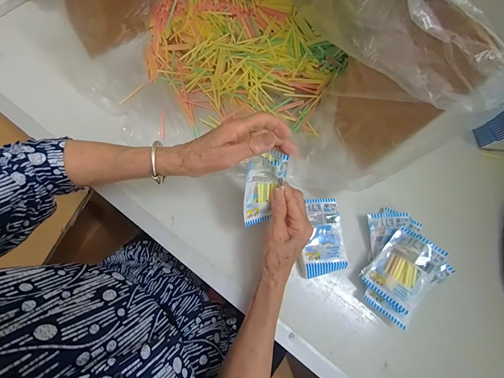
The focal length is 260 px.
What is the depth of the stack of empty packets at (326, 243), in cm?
39.6
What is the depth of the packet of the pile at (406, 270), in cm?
36.3
